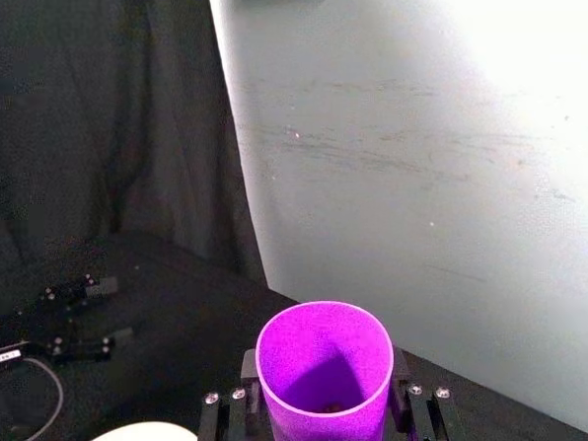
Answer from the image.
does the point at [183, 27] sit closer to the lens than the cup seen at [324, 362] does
No.
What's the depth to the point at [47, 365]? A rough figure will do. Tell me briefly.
Looks like 0.51 m.
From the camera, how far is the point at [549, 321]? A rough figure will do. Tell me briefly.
Roughly 0.65 m.
